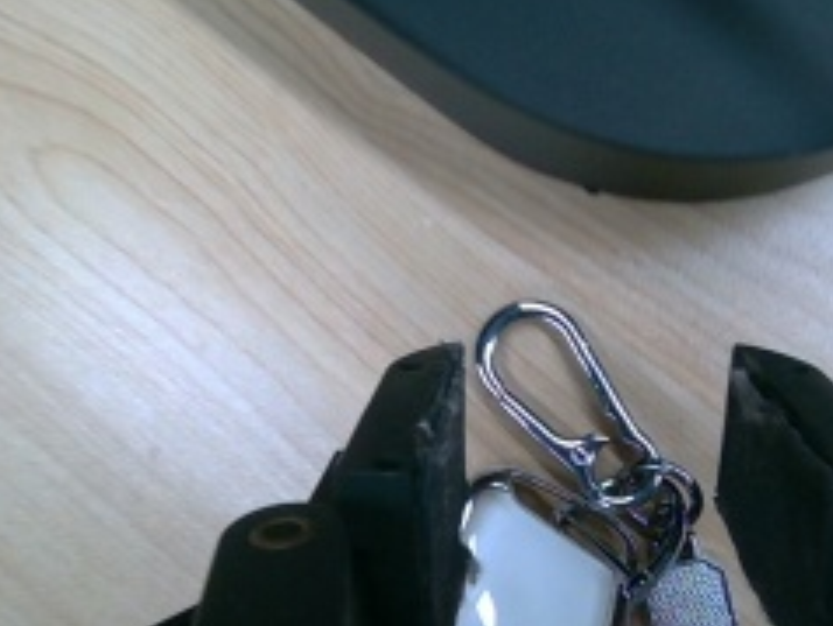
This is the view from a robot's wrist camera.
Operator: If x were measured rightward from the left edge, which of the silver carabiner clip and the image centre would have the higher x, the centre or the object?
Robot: the object
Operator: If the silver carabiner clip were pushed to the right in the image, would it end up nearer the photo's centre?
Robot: no
